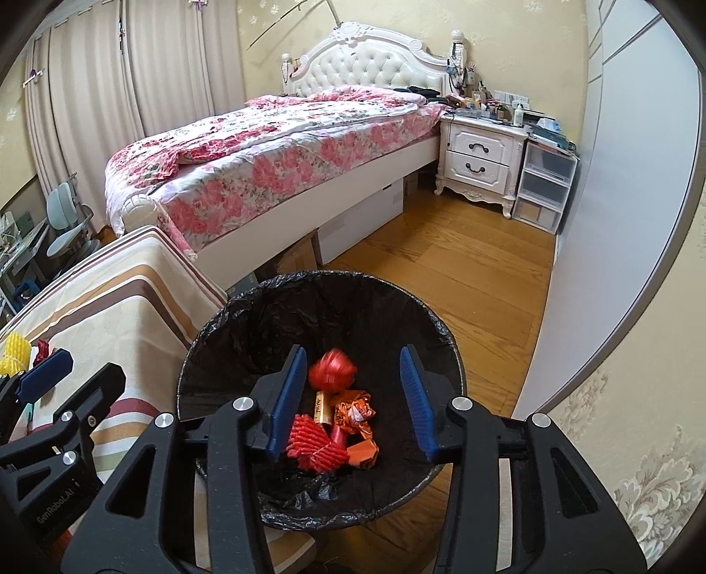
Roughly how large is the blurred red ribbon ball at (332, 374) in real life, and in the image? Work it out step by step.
Actual span ≈ 5.0 cm
Opposite edges: (319, 359), (346, 390)
Span in pixels = sqrt((346 - 319)^2 + (390 - 359)^2) = 41 px
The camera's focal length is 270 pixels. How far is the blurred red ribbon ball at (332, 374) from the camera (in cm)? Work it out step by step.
Depth = focal length * actual span / span in pixels = 270 * 5.0 / 41 = 32.9 cm
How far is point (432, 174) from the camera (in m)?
1.72
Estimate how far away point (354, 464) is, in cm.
23.2
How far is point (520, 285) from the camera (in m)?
1.04
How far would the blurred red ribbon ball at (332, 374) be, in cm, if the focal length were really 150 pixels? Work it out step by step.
Depth = focal length * actual span / span in pixels = 150 * 5.0 / 41 = 18.3 cm
